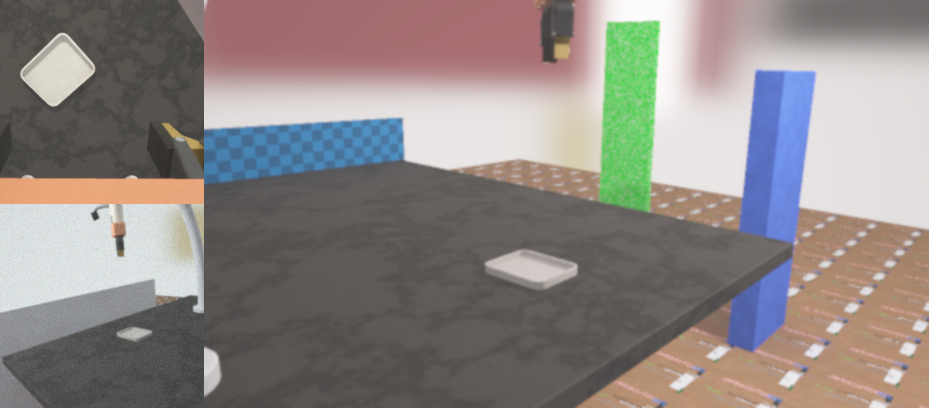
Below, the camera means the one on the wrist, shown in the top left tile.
| 3D dist the tray at pixel (57, 70) to the spot at (110, 6) | 5.4 inches |
| estimated depth of the tray at pixel (57, 70) | 16.4 inches |
| est. distance the spot at (39, 45) to the spot at (166, 85) | 9.5 inches |
